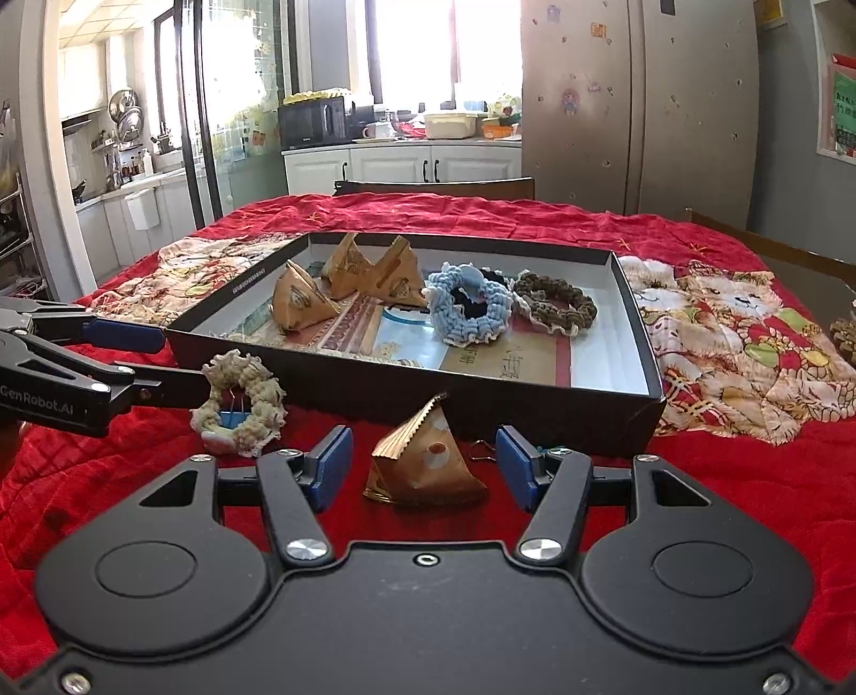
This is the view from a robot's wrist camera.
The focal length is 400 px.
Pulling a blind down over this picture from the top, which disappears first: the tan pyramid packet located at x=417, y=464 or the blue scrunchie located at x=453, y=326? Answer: The blue scrunchie
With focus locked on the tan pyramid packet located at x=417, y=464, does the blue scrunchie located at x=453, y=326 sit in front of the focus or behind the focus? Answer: Behind the focus
